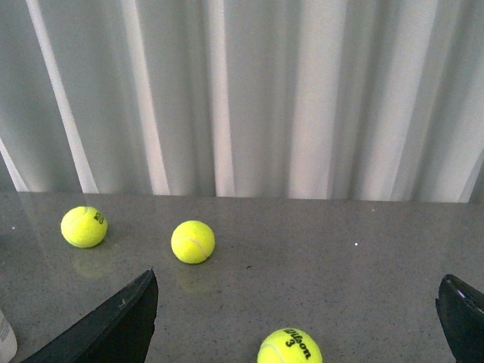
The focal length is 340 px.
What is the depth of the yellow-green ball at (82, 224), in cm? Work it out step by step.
Physical span: about 7.0 cm
Opposite edges: (71, 209), (96, 244)
Apparent span = sqrt((96 - 71)^2 + (244 - 209)^2) = 43 px
Depth = focal length * physical span / apparent span = 340 * 7.0 / 43 = 55.3 cm
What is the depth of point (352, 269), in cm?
52.9
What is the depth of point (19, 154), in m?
0.687
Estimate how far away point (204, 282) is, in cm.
49.7
